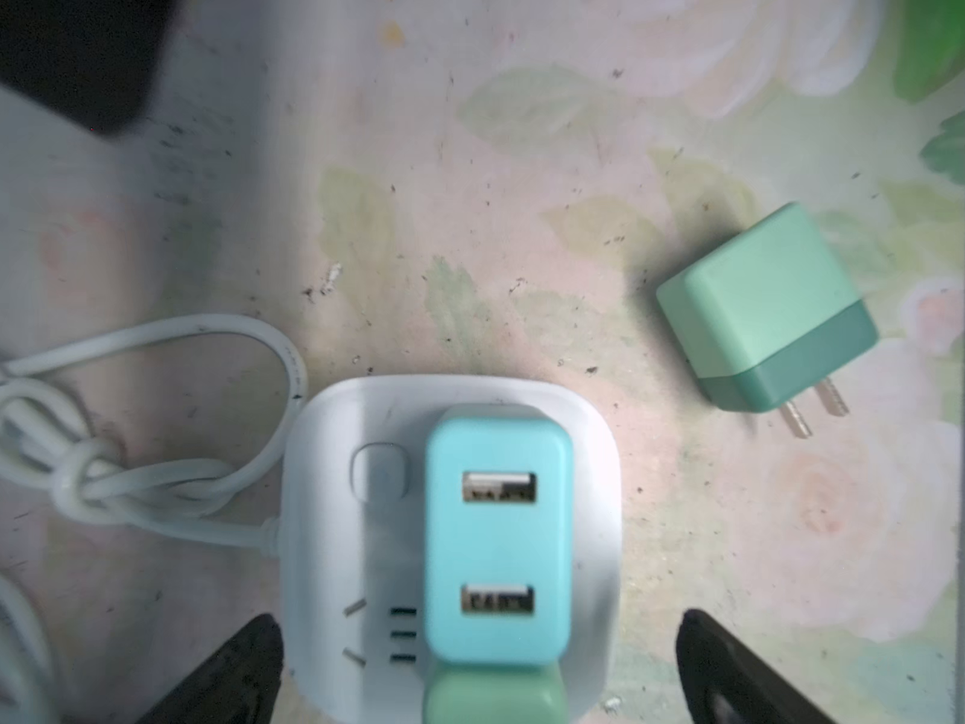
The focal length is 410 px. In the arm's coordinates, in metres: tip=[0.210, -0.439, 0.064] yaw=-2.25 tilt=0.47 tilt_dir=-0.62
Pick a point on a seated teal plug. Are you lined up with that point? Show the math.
Seated teal plug: pixel (500, 539)
Where the gripper would land: (478, 617)
Gap right in the picture ~ 0.005 m
Gap up in the picture ~ 0.027 m
Picture right, in the arm's axes = (cos(yaw), sin(yaw)) = (cos(-2.25), sin(-2.25)) = (-0.628, -0.778)
Picture up, in the arm's axes = (-sin(yaw), cos(yaw)) = (0.778, -0.628)
Move = gap right * picture right + gap up * picture up = 0.005 * (-0.628, -0.778) + 0.027 * (0.778, -0.628) = (0.018, -0.021) m
Goal = tip + move = (0.210, -0.439) + (0.018, -0.021) = (0.228, -0.460) m
Length of the move = sqrt(0.018**2 + (-0.021)**2) = 0.028 m
Lined up (within 0.02 m)? 0.028 >= 0.02, so no
